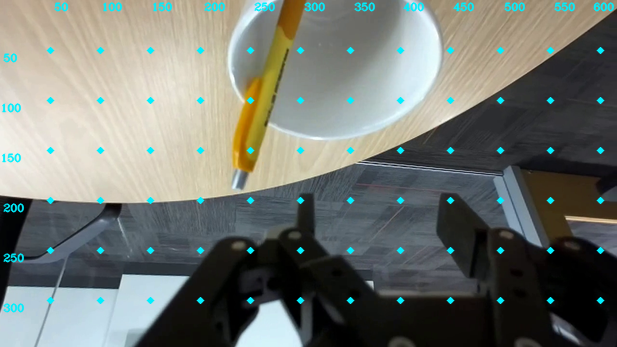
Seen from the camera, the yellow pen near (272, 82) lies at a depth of 6.2 inches.
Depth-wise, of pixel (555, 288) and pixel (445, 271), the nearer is pixel (555, 288).
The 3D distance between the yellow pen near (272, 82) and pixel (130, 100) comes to 7.5 inches.
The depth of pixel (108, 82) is 10.9 inches.
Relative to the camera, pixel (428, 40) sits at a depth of 5.6 inches.
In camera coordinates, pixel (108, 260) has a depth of 113.7 inches.
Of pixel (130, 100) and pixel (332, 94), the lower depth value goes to pixel (332, 94).
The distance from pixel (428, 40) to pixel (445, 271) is 133.6 inches.
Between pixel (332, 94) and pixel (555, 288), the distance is 5.7 inches.
